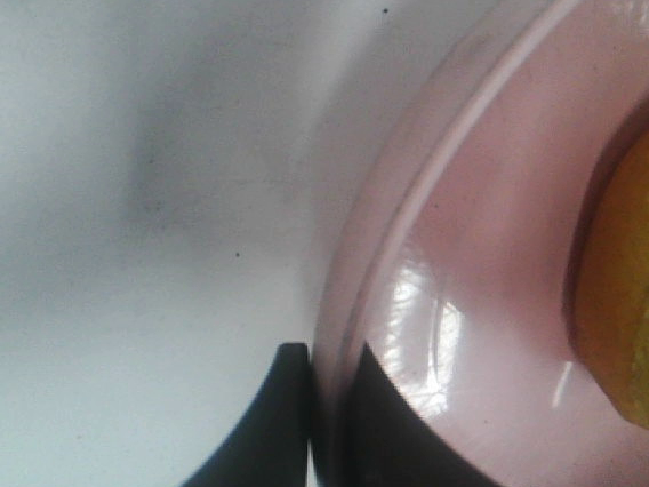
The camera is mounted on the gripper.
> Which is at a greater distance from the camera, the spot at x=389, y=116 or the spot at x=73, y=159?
the spot at x=389, y=116
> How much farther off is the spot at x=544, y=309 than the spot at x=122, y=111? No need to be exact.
3 centimetres
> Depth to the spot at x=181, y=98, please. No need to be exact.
12 centimetres
